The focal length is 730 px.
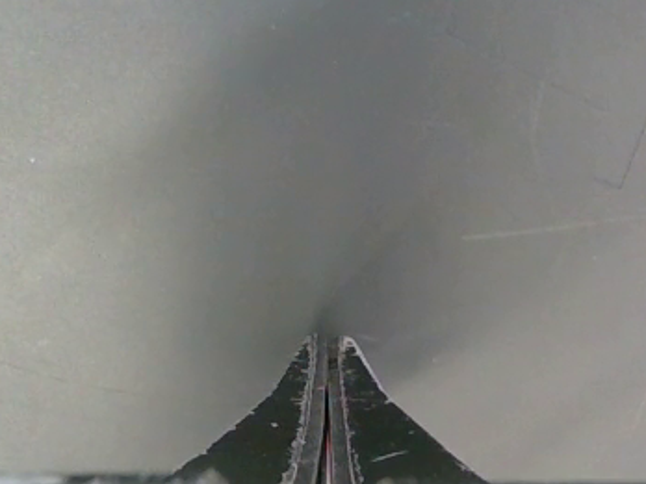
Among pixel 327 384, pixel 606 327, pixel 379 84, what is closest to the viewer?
pixel 327 384

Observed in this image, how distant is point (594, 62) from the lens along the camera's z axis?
139mm

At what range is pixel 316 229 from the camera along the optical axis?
0.142 meters

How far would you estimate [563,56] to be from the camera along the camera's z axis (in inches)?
5.43

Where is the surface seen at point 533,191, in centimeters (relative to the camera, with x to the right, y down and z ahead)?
(4.3, -1.0, 14.7)

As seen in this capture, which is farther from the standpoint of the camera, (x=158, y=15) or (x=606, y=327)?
(x=606, y=327)

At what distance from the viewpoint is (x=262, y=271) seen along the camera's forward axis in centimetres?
14.3

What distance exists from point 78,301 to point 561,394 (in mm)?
108

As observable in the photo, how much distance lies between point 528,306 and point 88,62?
0.101 m

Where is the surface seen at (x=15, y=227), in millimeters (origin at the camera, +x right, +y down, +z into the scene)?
(-56, -3, 132)

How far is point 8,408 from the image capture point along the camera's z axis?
0.474ft

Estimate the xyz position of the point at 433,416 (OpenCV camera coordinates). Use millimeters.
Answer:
(25, 39, 162)

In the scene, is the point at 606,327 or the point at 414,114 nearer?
the point at 414,114

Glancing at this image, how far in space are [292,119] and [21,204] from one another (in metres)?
0.051

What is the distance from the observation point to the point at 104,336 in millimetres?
143

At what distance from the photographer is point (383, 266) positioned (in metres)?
0.147

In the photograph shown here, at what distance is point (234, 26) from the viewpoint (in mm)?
127

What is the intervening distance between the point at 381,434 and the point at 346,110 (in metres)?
0.066

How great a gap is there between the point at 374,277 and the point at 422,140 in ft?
0.096

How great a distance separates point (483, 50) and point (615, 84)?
0.094ft

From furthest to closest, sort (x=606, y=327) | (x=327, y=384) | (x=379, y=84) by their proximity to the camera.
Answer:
(x=606, y=327) > (x=379, y=84) > (x=327, y=384)

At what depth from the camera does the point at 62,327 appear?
0.461 feet

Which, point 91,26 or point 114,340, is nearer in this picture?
point 91,26
